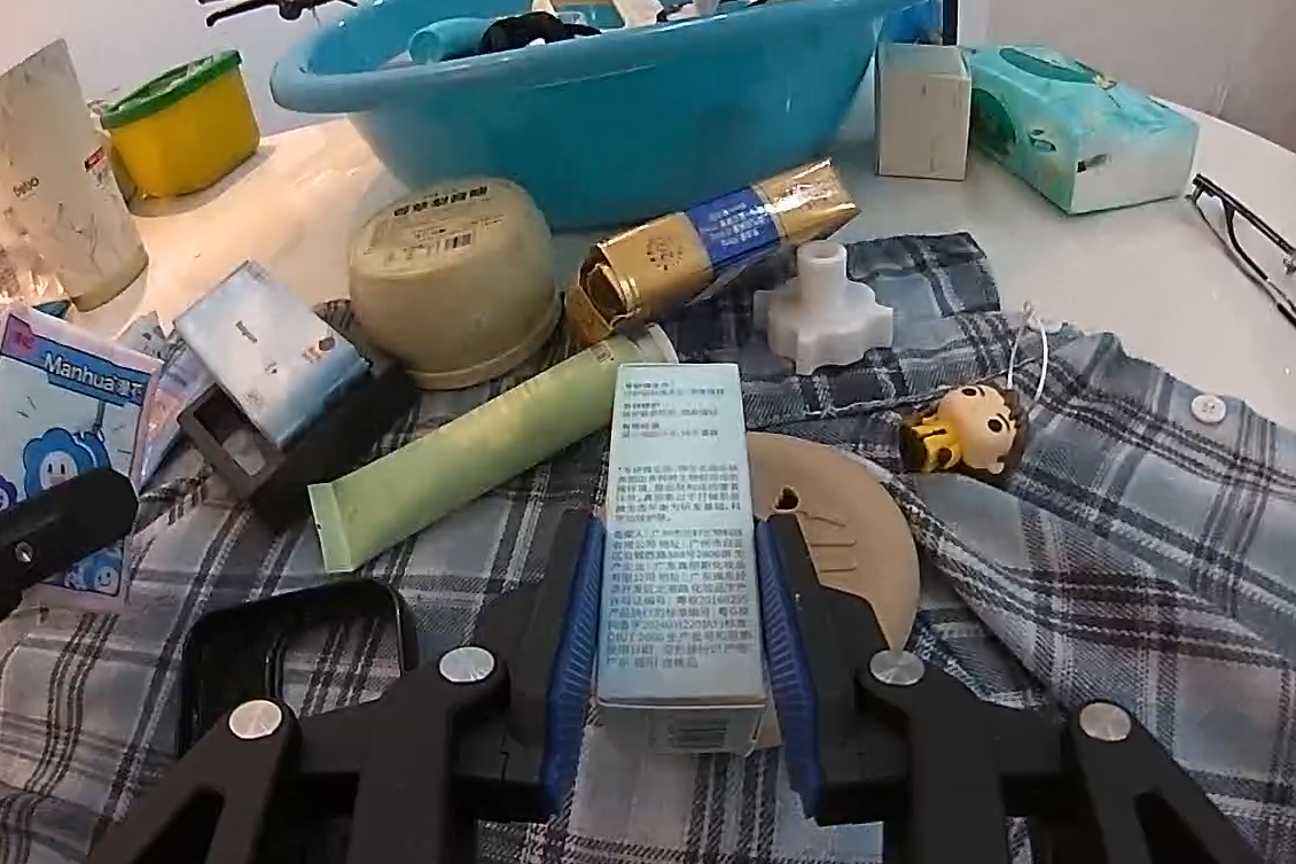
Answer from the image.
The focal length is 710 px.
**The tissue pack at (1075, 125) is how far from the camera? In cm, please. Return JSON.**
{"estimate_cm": 25.0}

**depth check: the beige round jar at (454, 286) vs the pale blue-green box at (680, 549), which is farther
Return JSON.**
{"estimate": "beige round jar"}

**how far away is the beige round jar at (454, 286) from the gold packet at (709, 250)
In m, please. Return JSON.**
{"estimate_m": 0.077}

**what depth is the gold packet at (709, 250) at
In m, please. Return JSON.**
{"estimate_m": 0.192}

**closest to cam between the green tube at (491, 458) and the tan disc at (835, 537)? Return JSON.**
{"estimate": "tan disc"}

